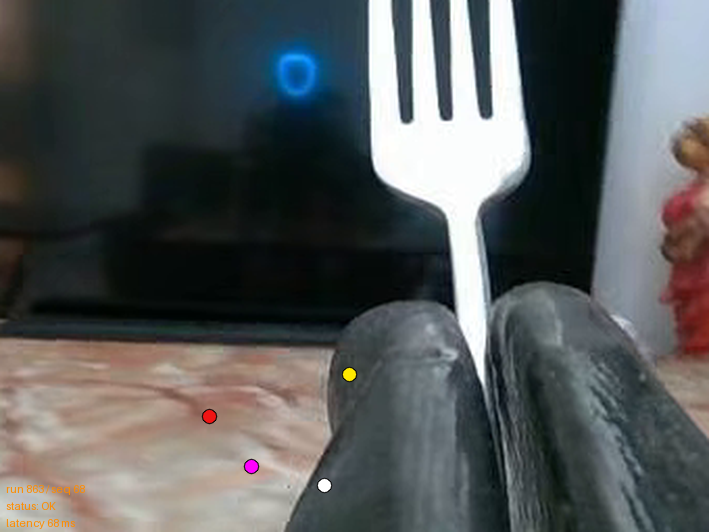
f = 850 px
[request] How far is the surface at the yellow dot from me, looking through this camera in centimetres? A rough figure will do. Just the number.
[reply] 8
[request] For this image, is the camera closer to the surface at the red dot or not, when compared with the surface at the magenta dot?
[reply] nope
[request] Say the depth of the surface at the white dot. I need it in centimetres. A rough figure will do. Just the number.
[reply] 7
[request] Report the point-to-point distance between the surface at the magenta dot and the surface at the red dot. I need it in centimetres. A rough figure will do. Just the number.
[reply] 11
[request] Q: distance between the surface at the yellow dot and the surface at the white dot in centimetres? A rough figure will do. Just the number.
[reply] 2
